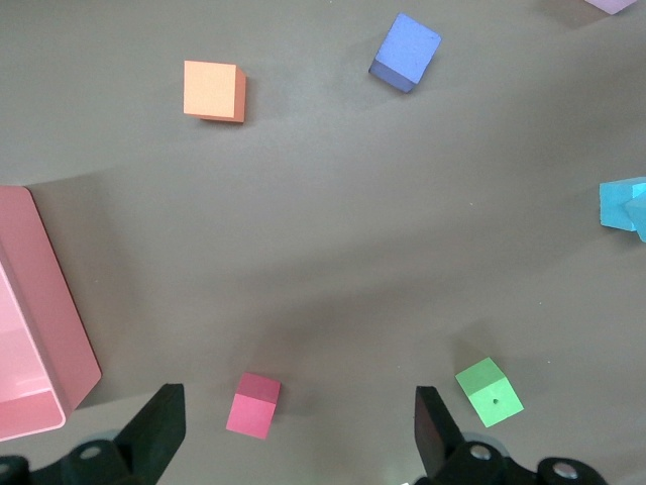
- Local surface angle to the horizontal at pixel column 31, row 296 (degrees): 85°
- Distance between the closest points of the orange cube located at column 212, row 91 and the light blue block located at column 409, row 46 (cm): 15.6 cm
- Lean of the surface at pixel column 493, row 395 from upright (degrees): 87°
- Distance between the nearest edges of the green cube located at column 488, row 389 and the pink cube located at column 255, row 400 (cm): 26.7 cm
